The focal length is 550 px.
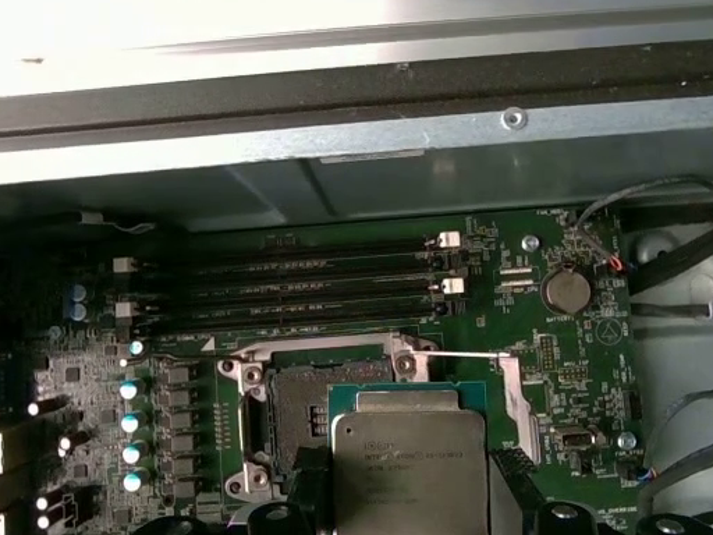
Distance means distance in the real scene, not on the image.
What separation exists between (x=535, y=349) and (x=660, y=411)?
0.072 m

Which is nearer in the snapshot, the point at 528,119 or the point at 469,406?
the point at 528,119

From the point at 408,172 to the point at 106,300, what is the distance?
0.170 meters

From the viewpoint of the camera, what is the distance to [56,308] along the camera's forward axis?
0.879ft

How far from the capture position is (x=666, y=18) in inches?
10.62

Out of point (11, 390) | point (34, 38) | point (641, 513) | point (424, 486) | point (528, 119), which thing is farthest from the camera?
point (34, 38)

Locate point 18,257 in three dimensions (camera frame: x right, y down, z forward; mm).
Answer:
(-163, -5, 270)

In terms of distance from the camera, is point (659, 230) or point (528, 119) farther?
point (659, 230)

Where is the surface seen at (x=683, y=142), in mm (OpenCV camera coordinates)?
(102, -39, 165)

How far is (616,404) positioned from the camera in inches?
9.86

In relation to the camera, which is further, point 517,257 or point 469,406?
point 517,257

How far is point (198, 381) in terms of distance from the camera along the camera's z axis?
262 millimetres

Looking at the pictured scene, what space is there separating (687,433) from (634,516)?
48 mm

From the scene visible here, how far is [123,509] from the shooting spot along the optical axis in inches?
10.24

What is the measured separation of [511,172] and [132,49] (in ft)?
0.701

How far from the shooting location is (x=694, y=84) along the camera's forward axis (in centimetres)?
10.9

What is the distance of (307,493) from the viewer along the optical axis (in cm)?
12.7

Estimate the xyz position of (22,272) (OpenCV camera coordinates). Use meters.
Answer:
(-0.160, 0.002, 0.269)

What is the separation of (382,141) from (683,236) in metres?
0.220

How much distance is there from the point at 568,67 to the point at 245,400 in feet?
0.664

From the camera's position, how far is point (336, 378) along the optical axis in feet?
0.838

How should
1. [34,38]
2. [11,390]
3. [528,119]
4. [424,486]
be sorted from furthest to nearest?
[34,38] → [11,390] → [424,486] → [528,119]

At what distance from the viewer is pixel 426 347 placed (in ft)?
0.841
